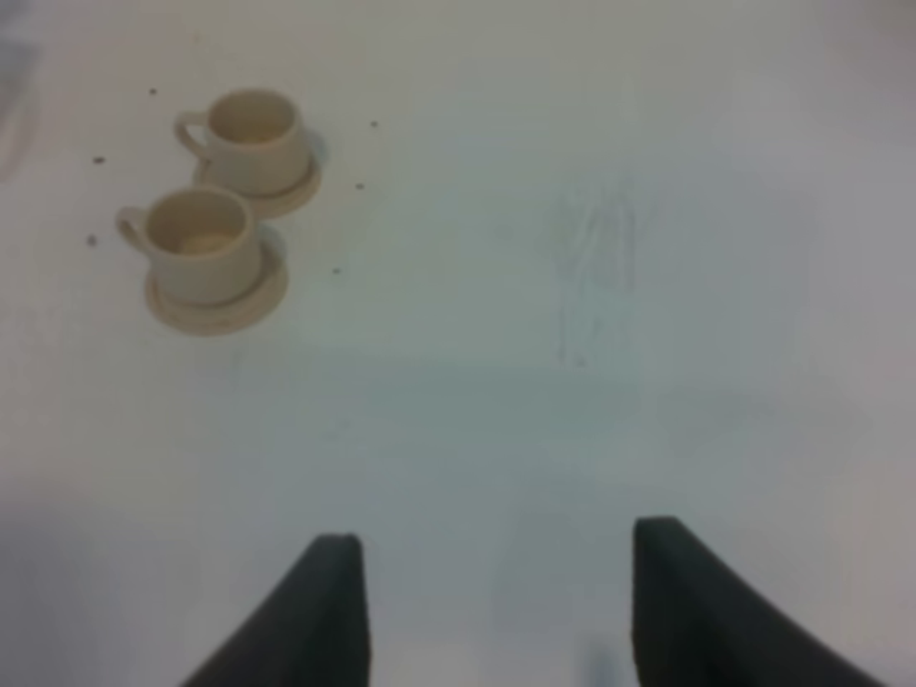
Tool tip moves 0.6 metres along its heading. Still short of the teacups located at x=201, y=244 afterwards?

No.

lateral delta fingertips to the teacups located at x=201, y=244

0.130 metres to the left.

